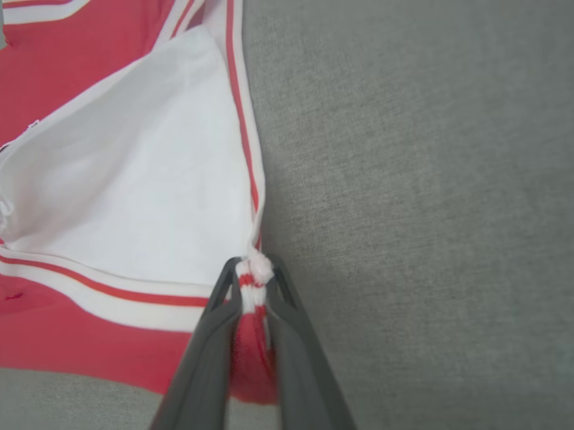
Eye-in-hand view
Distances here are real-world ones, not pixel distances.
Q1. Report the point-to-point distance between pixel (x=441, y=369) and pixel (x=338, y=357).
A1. about 35 mm

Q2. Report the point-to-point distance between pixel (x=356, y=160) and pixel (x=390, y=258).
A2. about 40 mm

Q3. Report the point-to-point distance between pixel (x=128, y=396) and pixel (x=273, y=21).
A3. about 202 mm

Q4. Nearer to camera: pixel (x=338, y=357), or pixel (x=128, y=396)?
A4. pixel (x=338, y=357)

